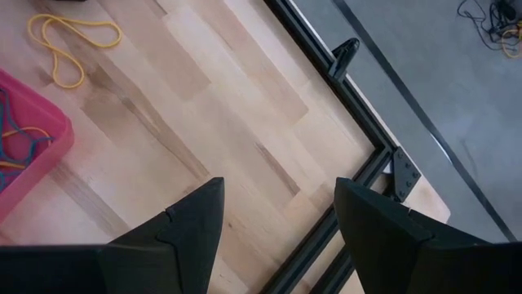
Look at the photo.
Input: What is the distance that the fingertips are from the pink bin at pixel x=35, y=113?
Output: ~28.1 cm
